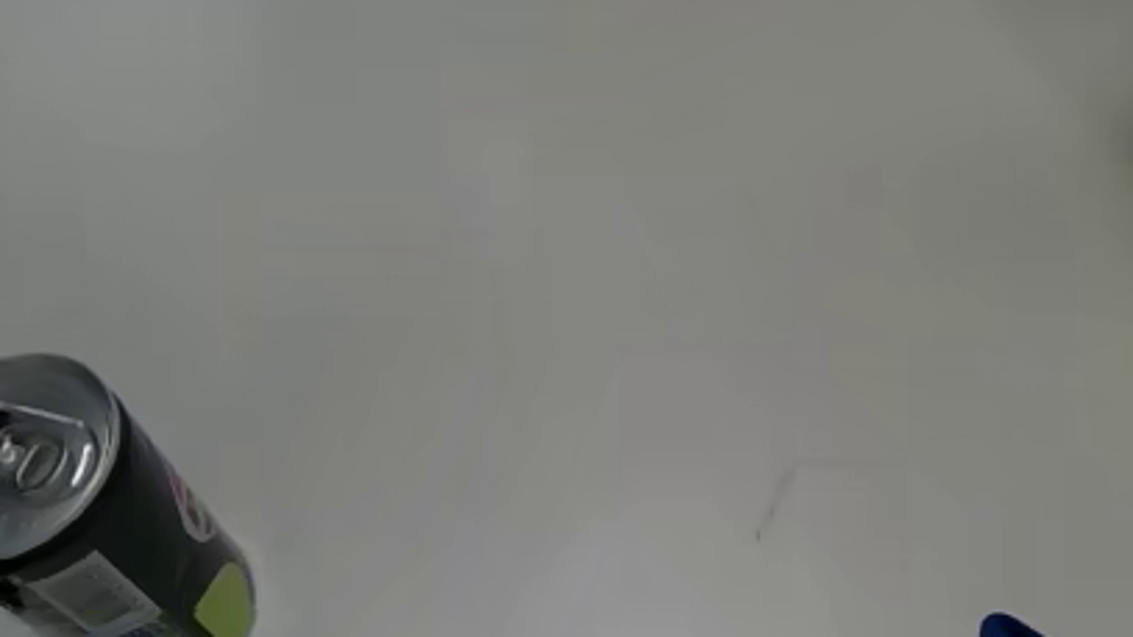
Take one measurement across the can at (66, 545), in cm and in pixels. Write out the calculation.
Real size ≈ 5.0 cm
Edges: (19, 615), (143, 433)
Apparent size = √((143 - 19)² + (615 - 433)²) = 220 px
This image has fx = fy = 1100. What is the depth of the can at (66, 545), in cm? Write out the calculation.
Distance from the camera = focal length · real size / apparent size = 1100 · 5.0 / 220 = 25.0 cm
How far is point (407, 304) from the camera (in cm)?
38.3
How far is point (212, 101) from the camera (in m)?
0.443
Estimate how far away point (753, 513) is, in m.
0.332
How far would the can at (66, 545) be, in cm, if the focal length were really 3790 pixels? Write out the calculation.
Distance from the camera = focal length · real size / apparent size = 3790 · 5.0 / 220 = 86.1 cm
